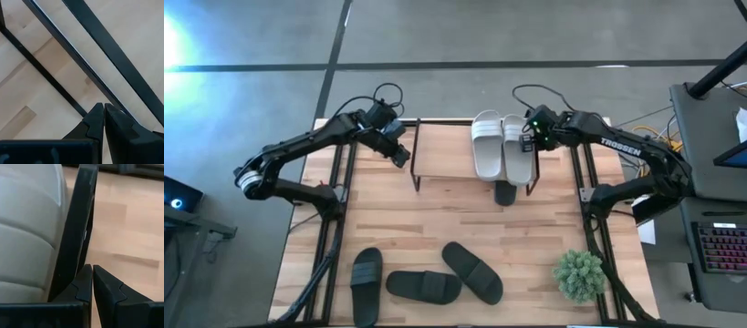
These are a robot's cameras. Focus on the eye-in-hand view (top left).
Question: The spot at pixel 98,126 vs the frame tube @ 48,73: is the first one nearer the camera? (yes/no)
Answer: yes

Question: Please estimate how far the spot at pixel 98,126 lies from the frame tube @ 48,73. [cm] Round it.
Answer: 21 cm

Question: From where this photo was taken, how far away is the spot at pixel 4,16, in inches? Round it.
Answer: 10 in

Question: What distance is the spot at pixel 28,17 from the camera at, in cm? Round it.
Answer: 26 cm

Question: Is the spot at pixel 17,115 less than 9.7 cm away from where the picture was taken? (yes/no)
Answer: no

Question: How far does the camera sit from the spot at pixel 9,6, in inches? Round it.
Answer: 10 in

